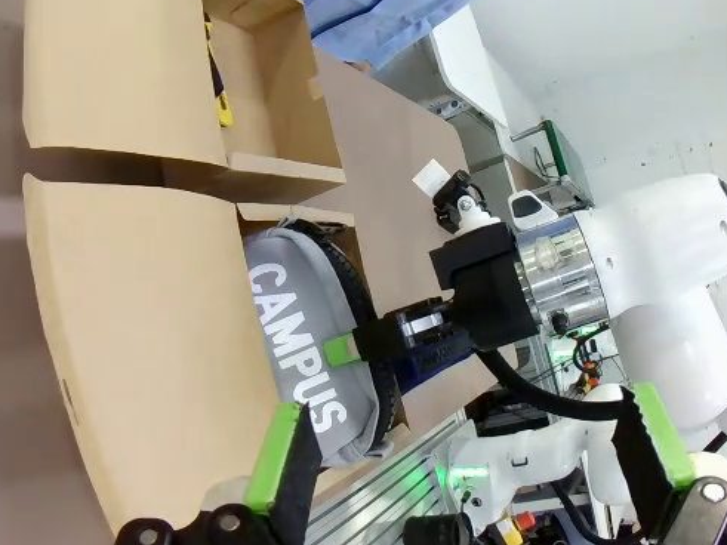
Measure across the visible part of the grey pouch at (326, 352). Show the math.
Physical size: about 20.7 cm
Edge pixels: (290, 228), (357, 459)
Size in the image = sqrt((357 - 290)^2 + (459 - 228)^2) = 241 px
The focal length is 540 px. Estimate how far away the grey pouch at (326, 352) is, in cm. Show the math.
Distance = focal length * physical size / size in the image = 540 * 20.7 / 241 = 46.4 cm
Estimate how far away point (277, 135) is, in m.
0.613
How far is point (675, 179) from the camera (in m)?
0.375
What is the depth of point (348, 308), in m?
0.447
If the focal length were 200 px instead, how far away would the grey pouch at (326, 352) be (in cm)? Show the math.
Distance = focal length * physical size / size in the image = 200 * 20.7 / 241 = 17.2 cm
